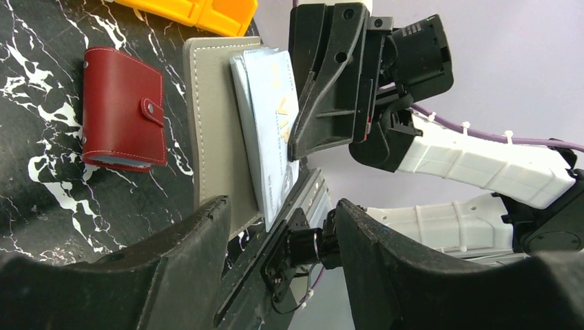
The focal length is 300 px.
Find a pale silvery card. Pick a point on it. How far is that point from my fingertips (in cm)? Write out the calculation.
Where the fingertips would meet: at (281, 203), depth ~ 14.9 cm
Pale silvery card: at (272, 120), depth ~ 14.9 cm
Ahead = object depth - fingertip depth = 14.9 - 14.9 = 0.0 cm
Right of the fingertips ~ -0.5 cm
Down from the fingertips ~ -4.1 cm
Total distance = sqrt(ahead**2 + right**2 + down**2) = sqrt(0.0**2 + (-0.5)**2 + (-4.1)**2) = 4.1 cm
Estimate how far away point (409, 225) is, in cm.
42.8
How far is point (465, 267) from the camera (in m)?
0.061
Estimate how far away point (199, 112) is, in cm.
11.6
